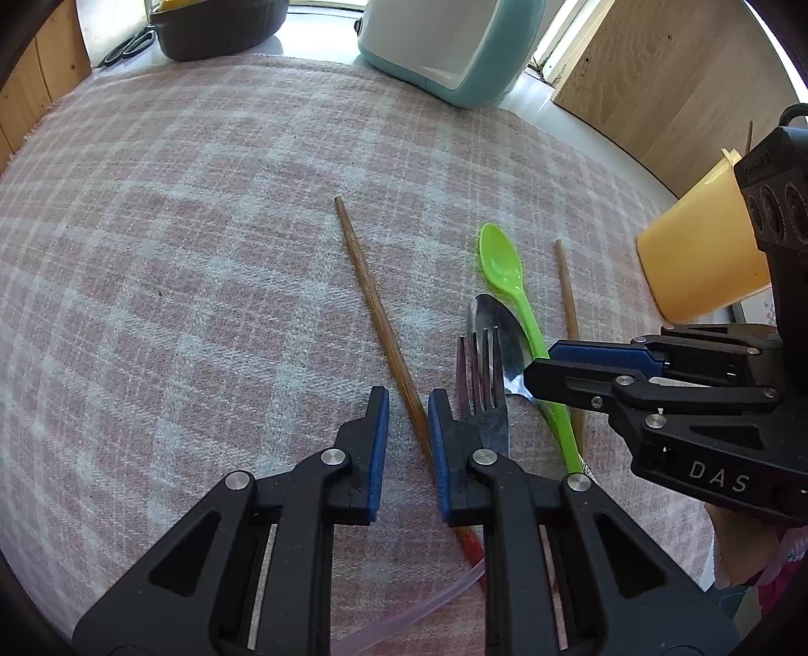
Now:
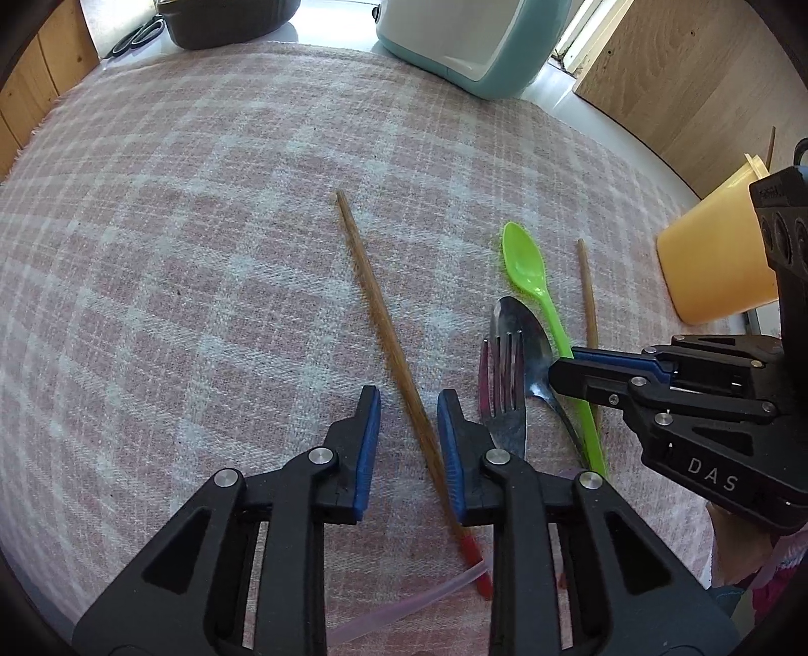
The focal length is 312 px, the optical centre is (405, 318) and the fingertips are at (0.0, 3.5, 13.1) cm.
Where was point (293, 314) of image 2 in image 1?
[270, 314]
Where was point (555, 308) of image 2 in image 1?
[533, 307]
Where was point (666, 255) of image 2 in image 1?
[646, 254]
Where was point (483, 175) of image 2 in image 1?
[459, 180]
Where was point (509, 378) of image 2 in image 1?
[488, 376]
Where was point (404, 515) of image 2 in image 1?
[385, 517]
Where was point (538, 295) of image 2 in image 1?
[515, 294]
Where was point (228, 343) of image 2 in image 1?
[206, 342]
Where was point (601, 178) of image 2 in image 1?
[579, 182]
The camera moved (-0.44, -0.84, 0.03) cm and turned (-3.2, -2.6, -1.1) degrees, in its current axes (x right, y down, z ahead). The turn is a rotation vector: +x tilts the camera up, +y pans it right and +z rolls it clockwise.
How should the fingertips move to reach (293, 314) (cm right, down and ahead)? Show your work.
Match in image 1: (270, 314)
Lens distortion: small
Without the rotation = (270, 314) rotated by (3.2, 2.6, 1.1) degrees = (286, 294)
Disparity in y = 294 - 314 = -20 px
Pixels from centre = 294 - 318 = -24 px
Depth = (focal length × move down - pixels from centre × move ahead) / disparity = (312 × (-0.84) - (-24) × 0.03) / (-20) = (-262.08 - (-0.72)) / (-20) = -261.36 / (-20) = 13.1 cm
Right of the camera ≈ -4.9 cm
Down from the camera ≈ -0.2 cm
From the fingertips = (right, down, depth) - fingertips = (-4.9, -0.2, 13.1) - (0.0, 3.5, 13.1) = (-4.9, -3.7, 0.0) cm
Between the fingers? no
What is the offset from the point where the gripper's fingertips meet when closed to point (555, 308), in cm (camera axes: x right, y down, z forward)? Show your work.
Match in image 1: (533, 307)
Lens distortion: small
Without the rotation = (533, 307) rotated by (3.2, 2.6, 1.1) degrees = (551, 292)
Disparity in y = 292 - 308 = -16 px
Pixels from centre = 292 - 318 = -26 px
Depth = (focal length × move down - pixels from centre × move ahead) / disparity = (312 × (-0.84) - (-26) × 0.03) / (-16) = (-262.08 - (-0.78)) / (-16) = -261.3 / (-16) = 16.3 cm
Right of the camera ≈ 8.5 cm
Down from the camera ≈ -0.6 cm
From the fingertips = (right, down, depth) - fingertips = (8.5, -0.6, 16.3) - (0.0, 3.5, 13.1) = (8.5, -4.1, 3.2) cm
Between the fingers? no
